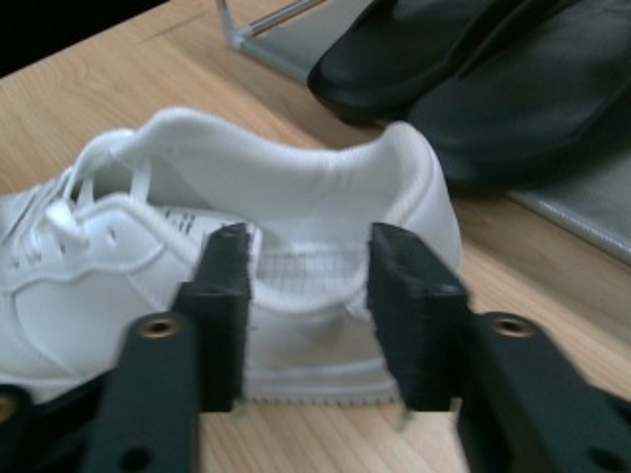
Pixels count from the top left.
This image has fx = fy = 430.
The spot at [545, 243] or the spot at [340, 298], farther from camera?
=> spot at [545, 243]
In terms of distance from the camera, does the spot at [395, 69] exceed the spot at [523, 245]? Answer yes or no.
=> yes
Nearer to camera: the spot at [594, 93], or the spot at [482, 375]?
=> spot at [482, 375]
Depth to the spot at [129, 26], please. (in cm) Leave out the unit.
=> 47.0
